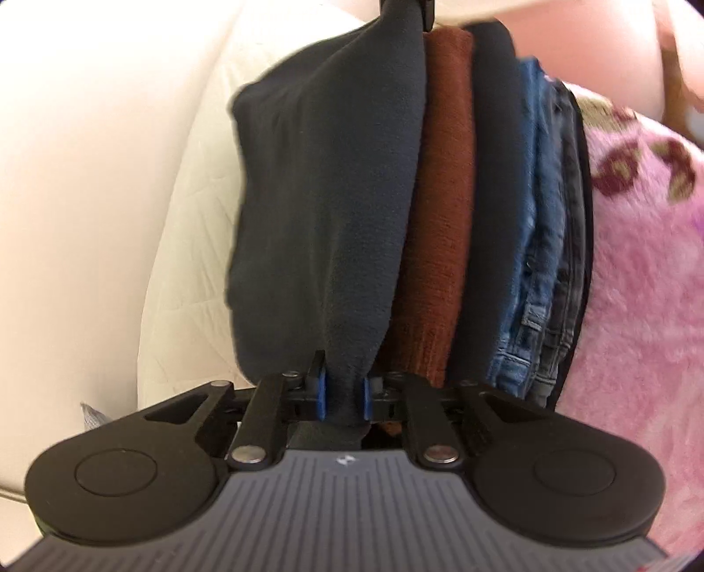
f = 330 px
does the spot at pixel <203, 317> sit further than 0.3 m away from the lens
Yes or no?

Yes.

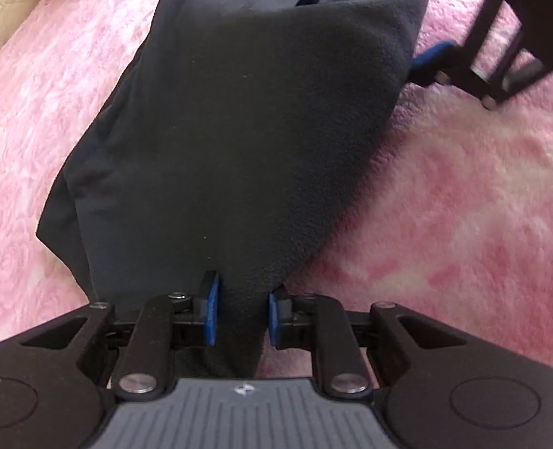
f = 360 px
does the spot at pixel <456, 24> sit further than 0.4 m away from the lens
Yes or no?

No.

